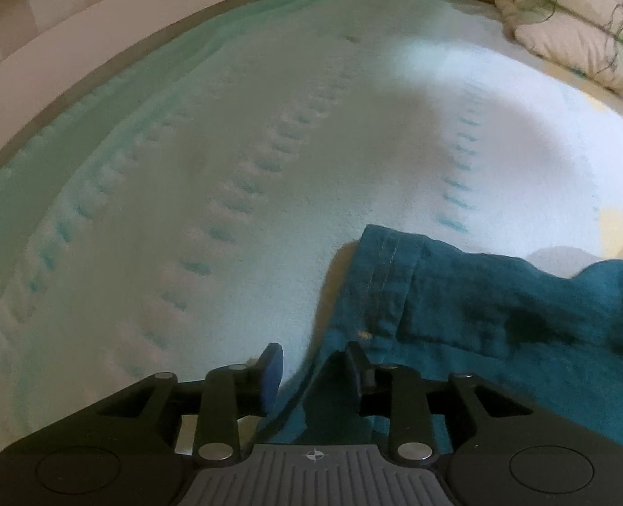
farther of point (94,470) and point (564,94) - point (564,94)
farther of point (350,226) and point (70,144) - point (70,144)
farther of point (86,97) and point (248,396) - point (86,97)
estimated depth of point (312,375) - 148 millimetres
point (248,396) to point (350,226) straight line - 137 millimetres
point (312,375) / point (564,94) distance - 536 millimetres
